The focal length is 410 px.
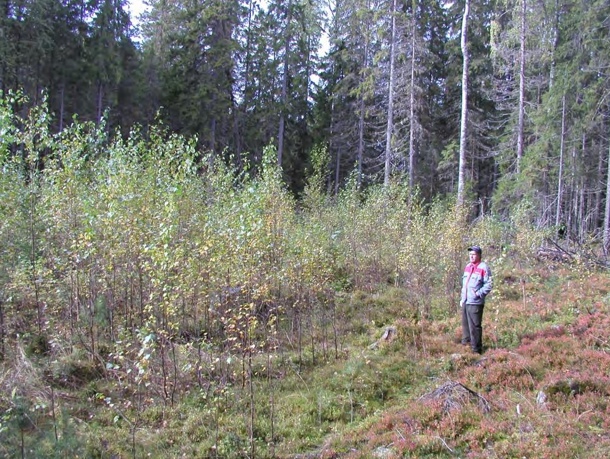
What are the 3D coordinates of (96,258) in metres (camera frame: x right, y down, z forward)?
(-4.12, 0.57, 8.18)

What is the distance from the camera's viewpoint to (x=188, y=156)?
7.35 metres

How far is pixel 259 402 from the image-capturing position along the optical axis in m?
6.47

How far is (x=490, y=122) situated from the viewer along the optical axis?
28.7 meters

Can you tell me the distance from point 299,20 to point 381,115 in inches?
295

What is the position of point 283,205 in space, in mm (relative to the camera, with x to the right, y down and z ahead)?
(-484, -564, 9502)

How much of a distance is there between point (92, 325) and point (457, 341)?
698cm

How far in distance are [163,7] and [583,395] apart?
32.8m

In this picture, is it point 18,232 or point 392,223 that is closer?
point 18,232

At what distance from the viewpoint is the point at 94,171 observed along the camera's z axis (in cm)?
901

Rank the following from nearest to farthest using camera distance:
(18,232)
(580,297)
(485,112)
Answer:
(18,232), (580,297), (485,112)

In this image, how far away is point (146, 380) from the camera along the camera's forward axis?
255 inches

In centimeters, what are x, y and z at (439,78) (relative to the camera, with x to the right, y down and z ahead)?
(957, -1073, 2908)

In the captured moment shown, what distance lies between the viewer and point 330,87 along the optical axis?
3153 centimetres

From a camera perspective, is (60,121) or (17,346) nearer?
(17,346)

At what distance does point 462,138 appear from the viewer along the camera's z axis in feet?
53.9

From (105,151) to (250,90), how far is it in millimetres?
19433

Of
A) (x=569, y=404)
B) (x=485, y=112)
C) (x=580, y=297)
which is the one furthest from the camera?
(x=485, y=112)

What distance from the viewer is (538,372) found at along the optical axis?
6556mm

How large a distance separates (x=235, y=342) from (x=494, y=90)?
68.6 feet

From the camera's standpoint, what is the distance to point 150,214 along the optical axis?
735cm

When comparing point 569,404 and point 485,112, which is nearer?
point 569,404

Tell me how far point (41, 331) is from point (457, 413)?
7.52 metres
